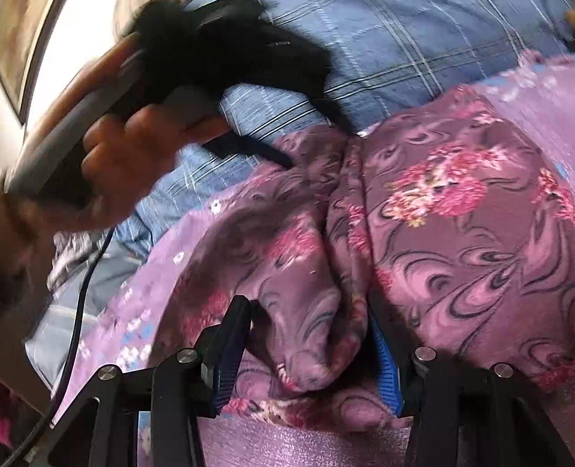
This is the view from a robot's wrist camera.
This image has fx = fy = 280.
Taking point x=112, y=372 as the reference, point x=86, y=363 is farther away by 25.9 cm.
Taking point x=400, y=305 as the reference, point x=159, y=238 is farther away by 52.2 cm.
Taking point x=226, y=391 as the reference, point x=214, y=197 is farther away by 41.6 cm.
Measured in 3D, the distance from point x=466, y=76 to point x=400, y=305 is 32.1 cm.
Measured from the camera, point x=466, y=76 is 25.3 cm away.
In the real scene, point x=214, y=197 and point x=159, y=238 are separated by 23.5 cm, point to point.
